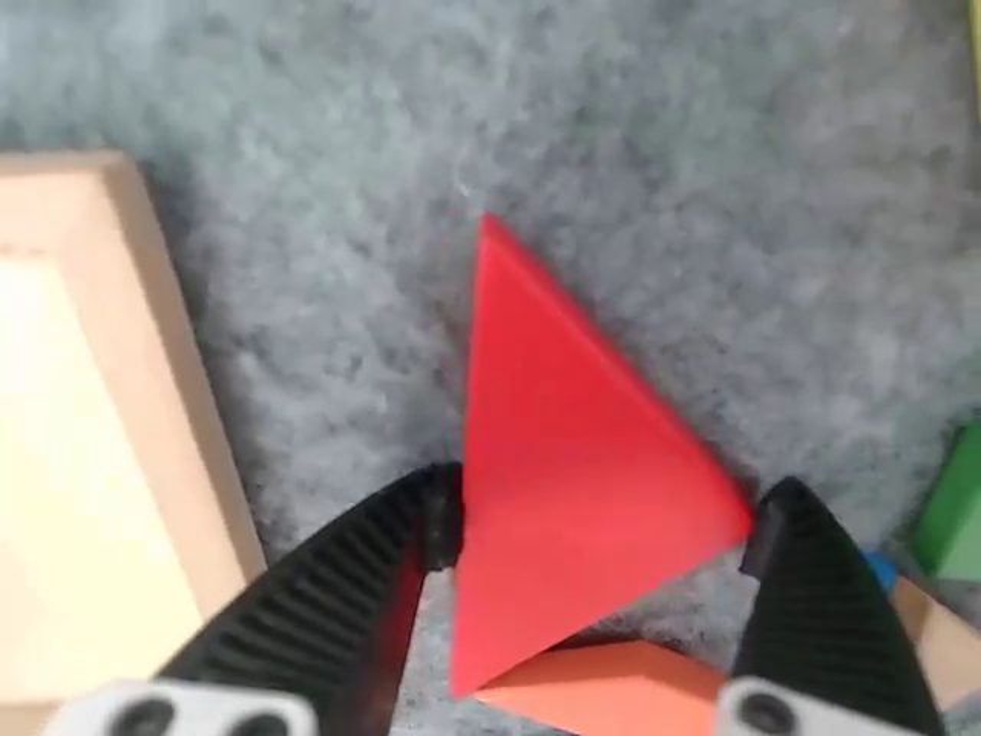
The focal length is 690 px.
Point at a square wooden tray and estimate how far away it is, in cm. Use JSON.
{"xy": [169, 384], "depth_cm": 9.6}
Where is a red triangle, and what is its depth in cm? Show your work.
Pixel: (575, 460)
Edge pixels: (465, 454), (725, 469)
Apparent span = √((725 − 465)² + (469 − 454)²) = 260 px
Real span ≈ 4.4 cm
Distance from the camera = focal length × real span / apparent span = 690 × 4.4 / 260 = 11.7 cm
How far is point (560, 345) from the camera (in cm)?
10.0
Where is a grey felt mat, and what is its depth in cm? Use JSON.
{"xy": [305, 200], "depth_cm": 9.3}
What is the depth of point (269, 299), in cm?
10.1
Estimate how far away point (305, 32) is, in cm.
8.3
